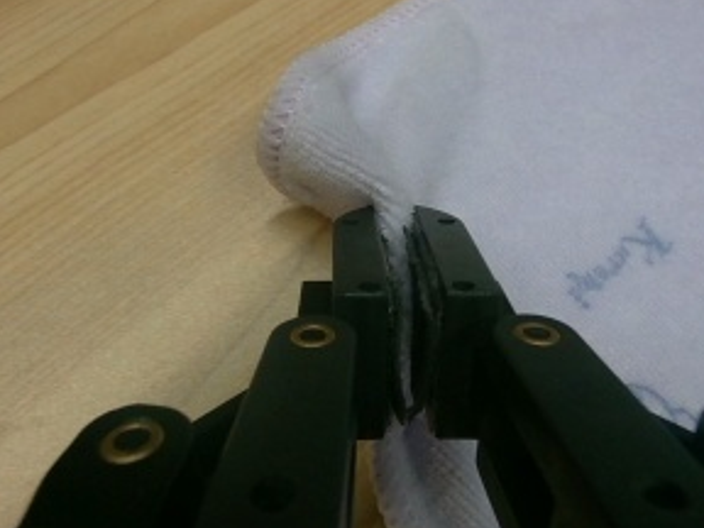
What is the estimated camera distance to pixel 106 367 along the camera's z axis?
107 mm

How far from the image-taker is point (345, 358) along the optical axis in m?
0.07

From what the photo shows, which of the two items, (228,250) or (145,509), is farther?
(228,250)

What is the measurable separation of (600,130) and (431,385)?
0.266ft

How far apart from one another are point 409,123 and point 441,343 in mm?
56

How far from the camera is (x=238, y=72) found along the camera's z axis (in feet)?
0.44

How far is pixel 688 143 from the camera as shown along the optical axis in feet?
0.41

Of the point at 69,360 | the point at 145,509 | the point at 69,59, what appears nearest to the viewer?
the point at 145,509

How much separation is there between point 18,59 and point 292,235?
0.08 metres

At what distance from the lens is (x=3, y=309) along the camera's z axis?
110mm

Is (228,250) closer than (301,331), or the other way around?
(301,331)

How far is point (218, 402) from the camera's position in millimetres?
105

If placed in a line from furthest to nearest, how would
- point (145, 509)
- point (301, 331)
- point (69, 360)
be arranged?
1. point (69, 360)
2. point (301, 331)
3. point (145, 509)

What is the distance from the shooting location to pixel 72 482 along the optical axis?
54 mm

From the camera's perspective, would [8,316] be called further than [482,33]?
No

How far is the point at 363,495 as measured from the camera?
0.296ft

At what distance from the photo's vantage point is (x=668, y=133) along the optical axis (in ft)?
0.41

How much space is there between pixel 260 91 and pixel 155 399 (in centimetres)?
7.6

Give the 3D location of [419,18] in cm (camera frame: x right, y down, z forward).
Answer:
(1.6, -5.9, 12.7)

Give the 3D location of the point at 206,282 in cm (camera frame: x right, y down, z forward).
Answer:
(-3.1, 0.4, 11.4)

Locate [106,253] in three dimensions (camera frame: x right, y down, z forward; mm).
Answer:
(-53, -2, 115)
